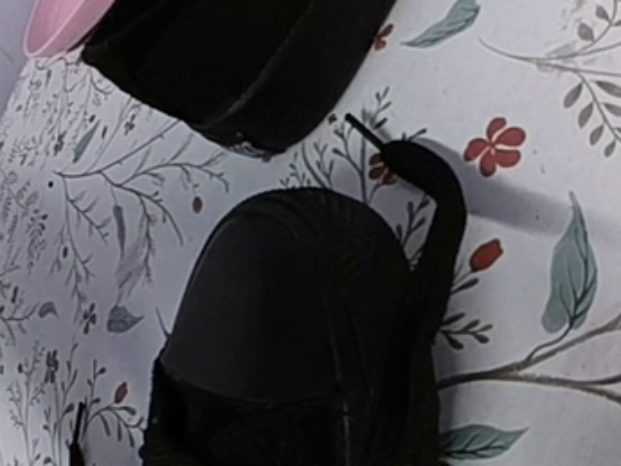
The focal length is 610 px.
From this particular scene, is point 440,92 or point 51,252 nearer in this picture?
point 440,92

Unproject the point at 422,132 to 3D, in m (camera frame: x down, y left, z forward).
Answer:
(-0.029, -0.031, 0.171)

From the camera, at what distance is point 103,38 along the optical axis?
0.176m

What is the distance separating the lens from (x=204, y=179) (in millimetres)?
244

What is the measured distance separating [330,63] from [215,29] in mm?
38

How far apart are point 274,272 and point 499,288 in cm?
5.3

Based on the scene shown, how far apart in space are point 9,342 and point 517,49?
1.124ft

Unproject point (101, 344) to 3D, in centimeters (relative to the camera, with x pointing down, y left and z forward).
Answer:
(5.0, 9.6, 26.6)

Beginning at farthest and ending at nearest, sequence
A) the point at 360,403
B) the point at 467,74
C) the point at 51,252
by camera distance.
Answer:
the point at 51,252
the point at 467,74
the point at 360,403

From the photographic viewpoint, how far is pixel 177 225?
24.8 cm

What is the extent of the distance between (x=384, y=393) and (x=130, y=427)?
0.147m

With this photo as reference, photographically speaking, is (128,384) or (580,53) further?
(128,384)

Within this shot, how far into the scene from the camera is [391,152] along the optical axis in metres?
0.176

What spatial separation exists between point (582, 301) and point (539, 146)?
41 millimetres

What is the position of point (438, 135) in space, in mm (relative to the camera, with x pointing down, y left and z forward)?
(-27, -35, 166)

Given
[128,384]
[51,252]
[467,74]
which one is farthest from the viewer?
[51,252]

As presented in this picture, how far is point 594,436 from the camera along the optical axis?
11.2 centimetres

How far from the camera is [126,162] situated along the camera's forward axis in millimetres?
302

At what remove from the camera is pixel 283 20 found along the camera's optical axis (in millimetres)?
180

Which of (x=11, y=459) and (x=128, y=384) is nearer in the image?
(x=128, y=384)

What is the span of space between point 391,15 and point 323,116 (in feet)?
0.136

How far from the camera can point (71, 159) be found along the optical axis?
368 millimetres

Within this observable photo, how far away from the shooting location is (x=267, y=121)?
0.642 feet
